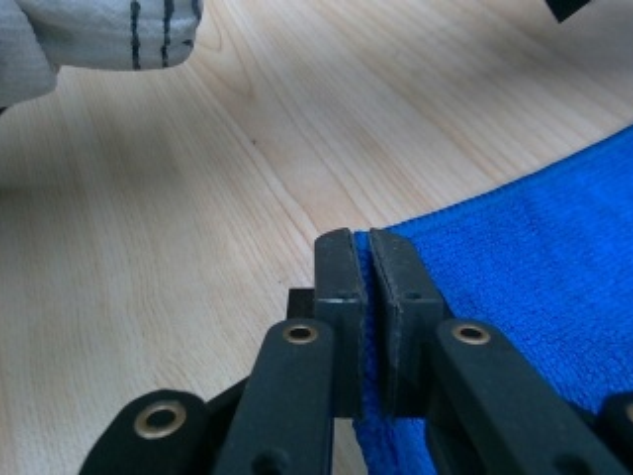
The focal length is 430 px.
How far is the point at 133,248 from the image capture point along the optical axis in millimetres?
155

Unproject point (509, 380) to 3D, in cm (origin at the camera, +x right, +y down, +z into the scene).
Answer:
(2.6, 1.9, 5.8)

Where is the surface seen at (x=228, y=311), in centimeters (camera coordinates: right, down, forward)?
(-2.9, 2.4, 14.0)

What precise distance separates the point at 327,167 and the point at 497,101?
8.0cm

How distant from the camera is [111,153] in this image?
0.181 meters

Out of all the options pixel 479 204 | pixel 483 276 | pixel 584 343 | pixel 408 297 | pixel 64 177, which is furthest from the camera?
pixel 64 177

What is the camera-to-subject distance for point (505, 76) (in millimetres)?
190

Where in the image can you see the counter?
(149, 246)

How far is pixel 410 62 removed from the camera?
199 mm

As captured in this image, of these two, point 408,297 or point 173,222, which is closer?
point 408,297

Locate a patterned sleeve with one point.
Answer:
[52, 38]

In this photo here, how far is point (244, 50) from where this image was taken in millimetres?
213

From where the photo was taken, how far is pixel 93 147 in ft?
0.604

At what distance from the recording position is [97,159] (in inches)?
7.09

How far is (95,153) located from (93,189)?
0.020 metres

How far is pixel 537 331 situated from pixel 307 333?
73 mm

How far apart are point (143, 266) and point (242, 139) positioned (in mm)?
66

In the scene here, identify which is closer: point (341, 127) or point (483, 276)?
point (483, 276)

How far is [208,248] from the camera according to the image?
0.153 m
